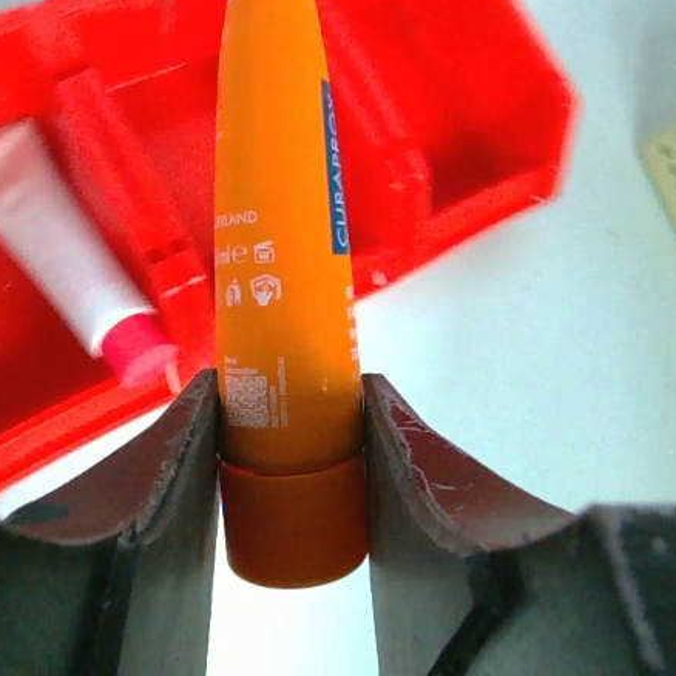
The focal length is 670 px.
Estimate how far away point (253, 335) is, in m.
0.121
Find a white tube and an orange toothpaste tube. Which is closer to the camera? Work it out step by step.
White tube: pixel (42, 229), depth ≈ 29.8 cm
Orange toothpaste tube: pixel (278, 213), depth ≈ 12.2 cm
Compare the depths: 12.2 < 29.8
Answer: orange toothpaste tube
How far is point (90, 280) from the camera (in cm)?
28.5
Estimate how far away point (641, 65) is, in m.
0.499
